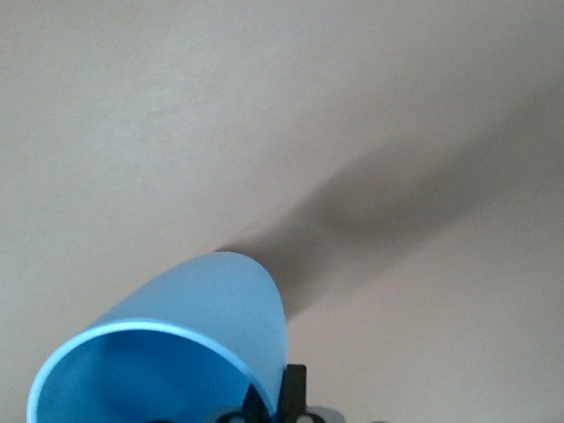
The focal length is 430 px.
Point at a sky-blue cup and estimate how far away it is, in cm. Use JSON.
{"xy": [177, 354], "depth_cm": 20.8}
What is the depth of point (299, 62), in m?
0.324
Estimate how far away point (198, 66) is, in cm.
32.7
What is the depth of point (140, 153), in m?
0.349
